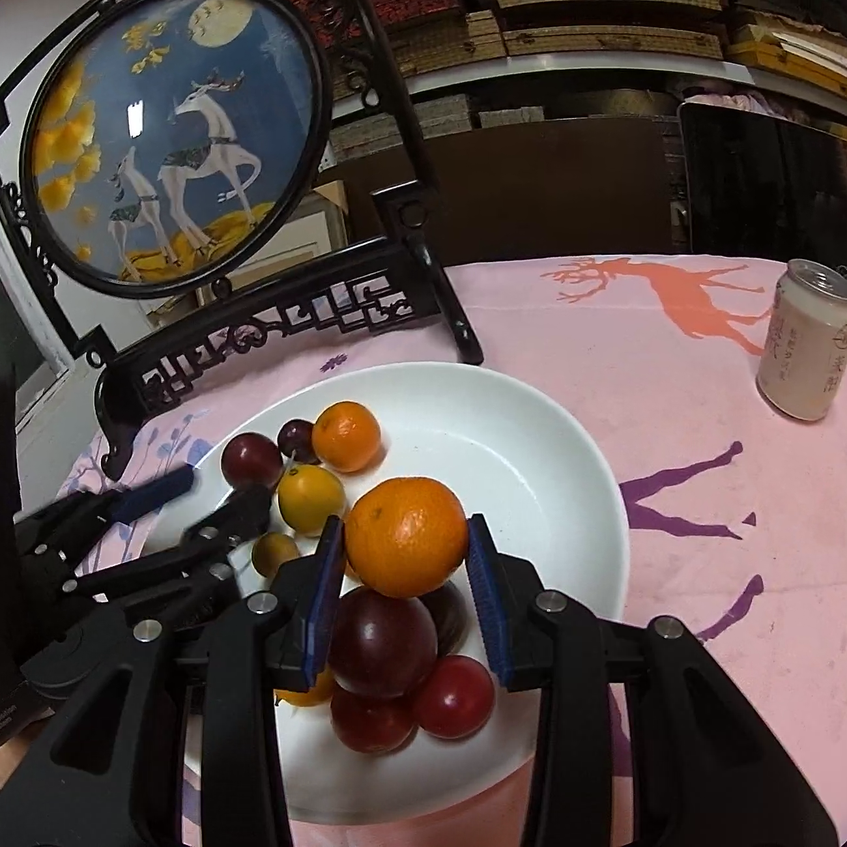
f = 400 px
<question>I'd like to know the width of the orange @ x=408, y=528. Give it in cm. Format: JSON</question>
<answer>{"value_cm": 3.6}</answer>
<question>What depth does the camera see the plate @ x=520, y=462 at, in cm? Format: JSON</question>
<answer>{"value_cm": 20.0}</answer>
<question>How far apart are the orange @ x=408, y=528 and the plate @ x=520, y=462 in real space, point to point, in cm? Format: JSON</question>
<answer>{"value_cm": 11.0}</answer>
